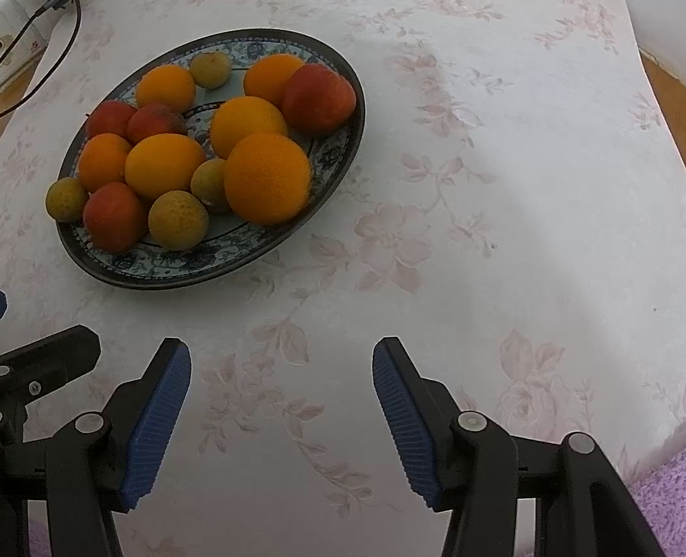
(1) The surface at (98, 393) vs the surface at (70, 444): is the first one farther from the camera?
Solution: Yes
(2) The surface at (573, 165) is how far from the camera?
Solution: Somewhere near 6.5 inches.
(3) How far is the surface at (339, 284) from me, looking through this camera?
Solution: Roughly 6.2 inches from the viewpoint.
(4) So how far away from us is the surface at (571, 188) in this picture?
Solution: Approximately 6.4 inches.
(5) What is the true 3D distance from the surface at (573, 165) to the surface at (98, 393)?
Solution: About 9.8 inches.
(6) Are the camera and the surface at (49, 257) separated by more than 3 inches?
Solution: Yes
(7) Find out if the surface at (82, 158) is farther than 10 inches from the camera
Solution: No
(8) How far is the surface at (82, 158) away from the surface at (49, 257)?
Solution: Best guess: 2.7 inches.
